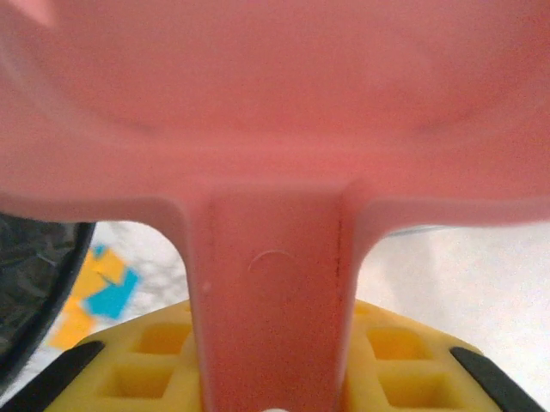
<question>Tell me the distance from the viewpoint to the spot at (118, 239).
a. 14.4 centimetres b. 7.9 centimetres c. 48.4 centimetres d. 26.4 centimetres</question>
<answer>c</answer>
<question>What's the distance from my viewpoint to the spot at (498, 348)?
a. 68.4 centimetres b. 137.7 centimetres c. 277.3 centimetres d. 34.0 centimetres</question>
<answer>a</answer>
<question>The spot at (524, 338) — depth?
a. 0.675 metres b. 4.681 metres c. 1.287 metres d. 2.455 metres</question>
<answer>a</answer>
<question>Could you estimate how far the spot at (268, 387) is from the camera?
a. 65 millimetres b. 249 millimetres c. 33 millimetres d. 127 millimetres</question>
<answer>a</answer>
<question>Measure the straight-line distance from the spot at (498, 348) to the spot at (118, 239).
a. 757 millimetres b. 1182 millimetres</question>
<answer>a</answer>
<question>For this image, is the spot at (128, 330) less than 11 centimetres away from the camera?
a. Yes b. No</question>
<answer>a</answer>
